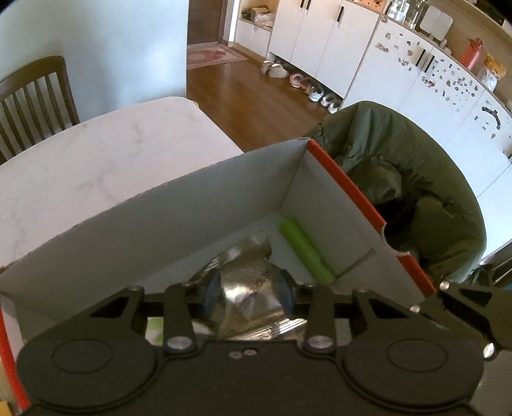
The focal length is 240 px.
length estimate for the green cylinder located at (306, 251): 8.2 centimeters
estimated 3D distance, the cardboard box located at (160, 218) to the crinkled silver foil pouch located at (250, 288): 9.1 centimeters
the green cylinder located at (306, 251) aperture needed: 2.0 centimeters
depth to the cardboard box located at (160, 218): 15.9 centimeters
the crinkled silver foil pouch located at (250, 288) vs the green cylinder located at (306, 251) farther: the green cylinder
